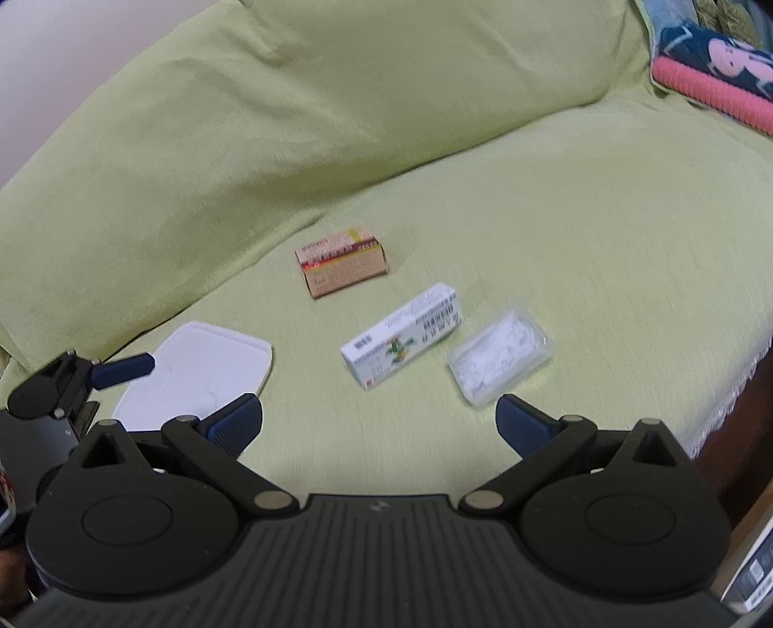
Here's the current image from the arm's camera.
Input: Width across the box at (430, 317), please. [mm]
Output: Something like 47 mm.
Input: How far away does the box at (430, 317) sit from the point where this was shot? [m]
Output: About 0.346 m from the camera.
